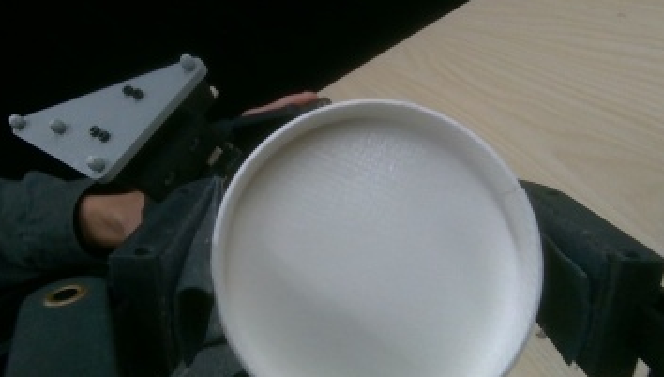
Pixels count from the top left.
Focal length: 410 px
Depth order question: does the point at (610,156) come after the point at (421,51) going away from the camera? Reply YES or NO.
NO
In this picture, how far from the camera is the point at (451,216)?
80mm
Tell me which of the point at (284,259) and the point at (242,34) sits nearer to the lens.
The point at (284,259)
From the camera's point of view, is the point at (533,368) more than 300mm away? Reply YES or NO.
NO
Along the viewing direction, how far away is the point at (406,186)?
81mm
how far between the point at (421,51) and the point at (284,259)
445mm
